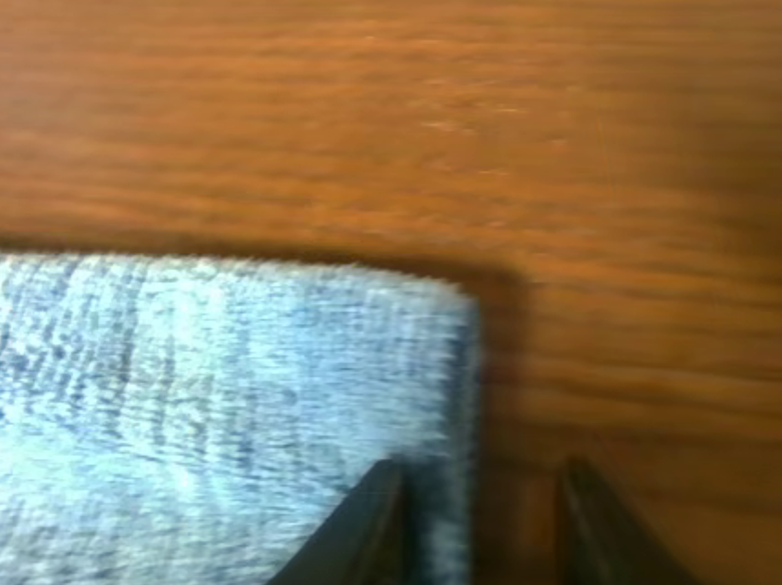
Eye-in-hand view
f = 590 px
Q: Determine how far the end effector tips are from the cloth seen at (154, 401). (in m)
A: 0.061m
